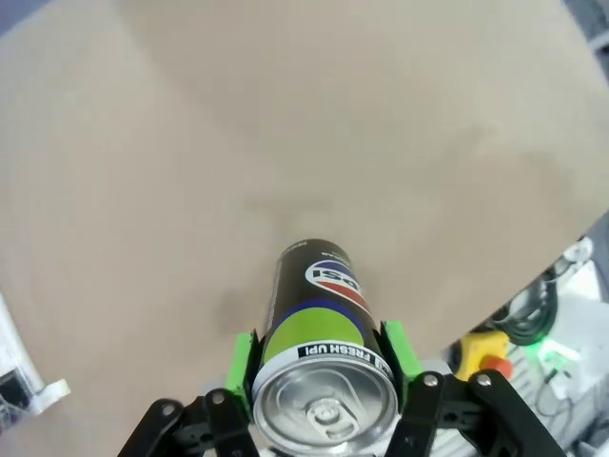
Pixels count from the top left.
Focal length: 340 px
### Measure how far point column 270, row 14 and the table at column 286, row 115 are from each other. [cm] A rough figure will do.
12

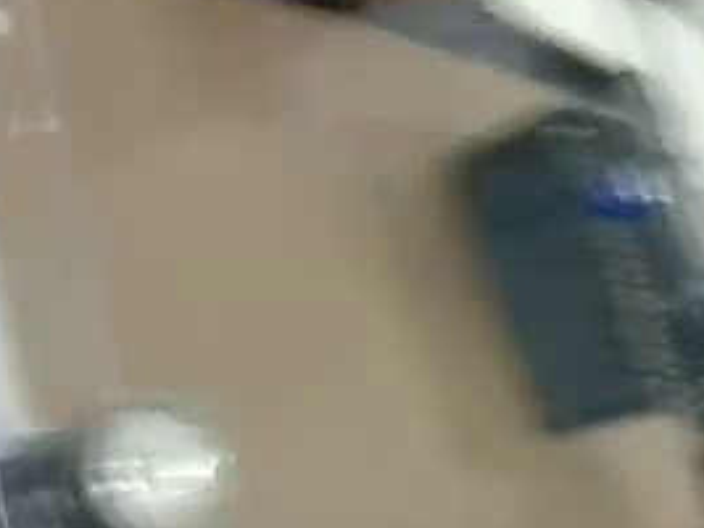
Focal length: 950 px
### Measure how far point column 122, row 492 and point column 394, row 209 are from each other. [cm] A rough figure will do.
52

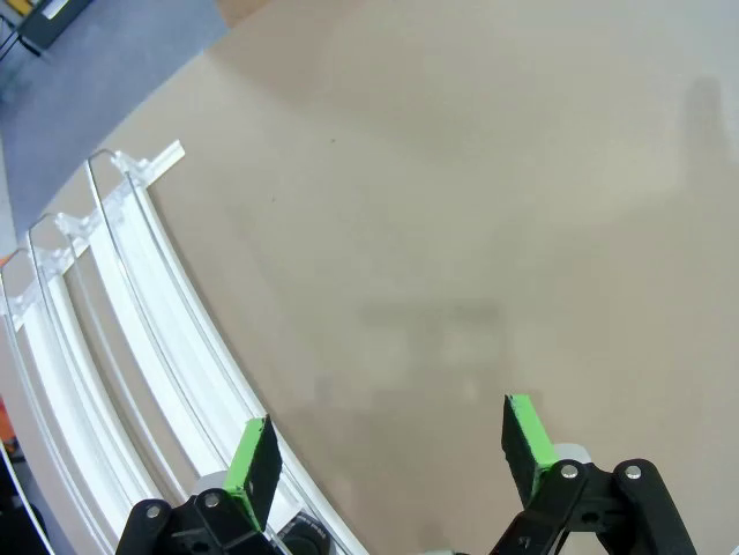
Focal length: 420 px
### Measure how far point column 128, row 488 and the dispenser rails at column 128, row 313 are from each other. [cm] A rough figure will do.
13

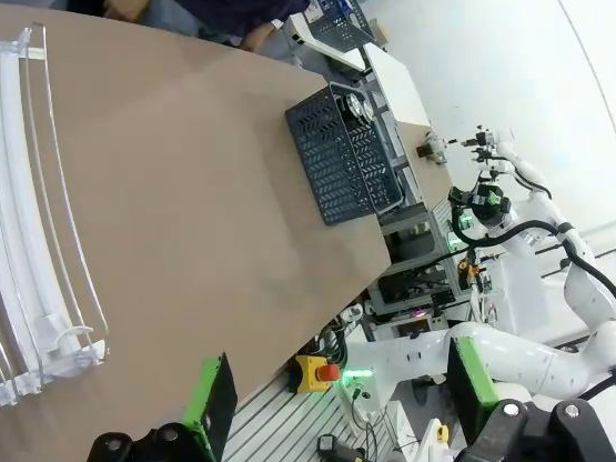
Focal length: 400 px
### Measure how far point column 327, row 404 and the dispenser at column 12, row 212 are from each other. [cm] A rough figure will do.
81

